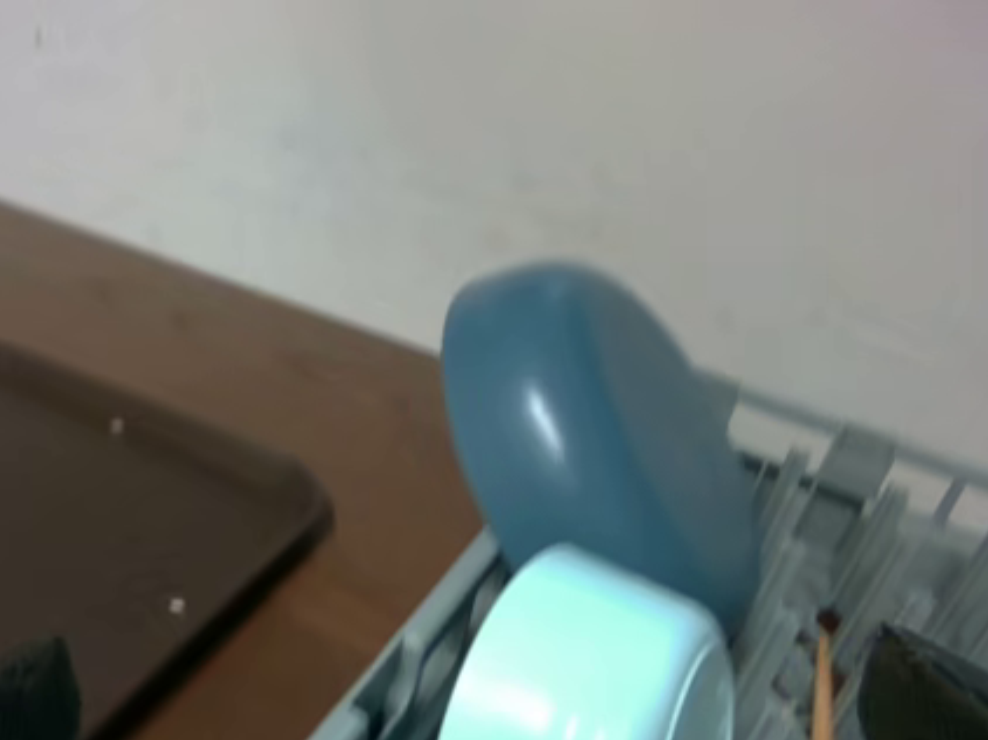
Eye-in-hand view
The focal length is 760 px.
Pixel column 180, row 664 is 0.0 cm above the table.
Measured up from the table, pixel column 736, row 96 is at 25.5 cm.
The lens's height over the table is 25.4 cm.
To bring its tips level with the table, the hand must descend 18.1 cm.
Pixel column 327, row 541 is 0.0 cm above the table.
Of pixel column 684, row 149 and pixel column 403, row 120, pixel column 403, row 120 is lower.
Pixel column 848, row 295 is 14.8 cm above the table.
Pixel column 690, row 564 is 10.0 cm above the table.
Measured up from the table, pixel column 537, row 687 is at 12.0 cm.
